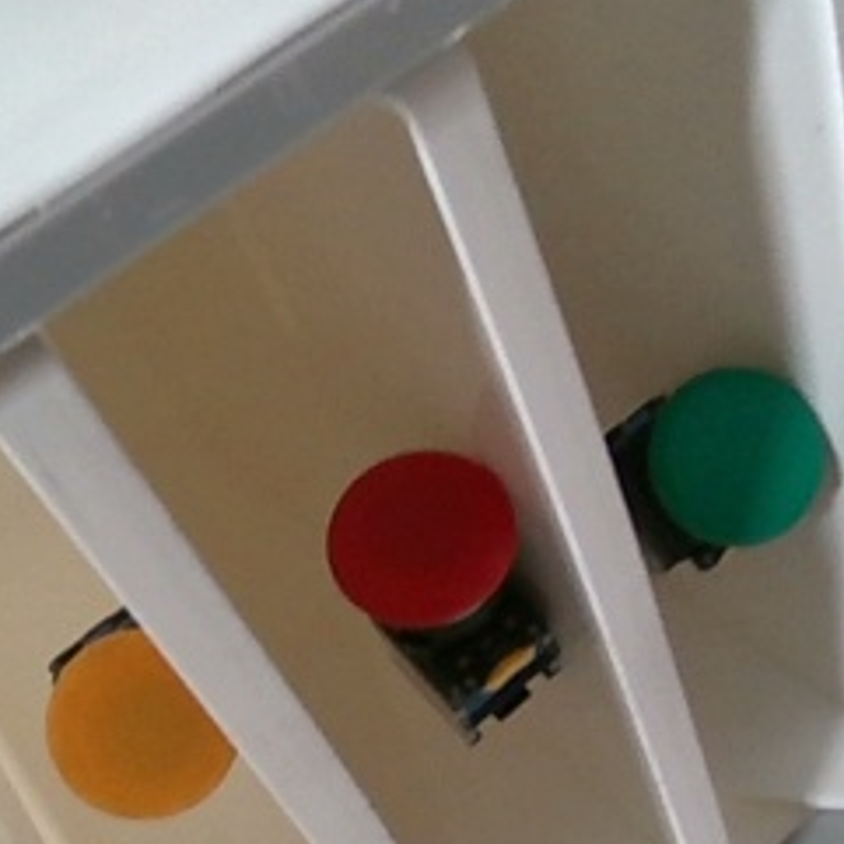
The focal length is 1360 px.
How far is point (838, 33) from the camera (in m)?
0.211
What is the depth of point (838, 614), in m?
0.340
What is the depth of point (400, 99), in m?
0.171
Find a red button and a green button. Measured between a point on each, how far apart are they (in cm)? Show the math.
Red button: at (418, 544), depth ≈ 27.4 cm
Green button: at (740, 446), depth ≈ 29.2 cm
Difference across the image ≈ 7.2 cm
Depth difference = 29.2 - 27.4 = 1.8 cm
Distance = √(difference across the image² + depth difference²) = √(7.2² + 1.8²) = 7.4 cm
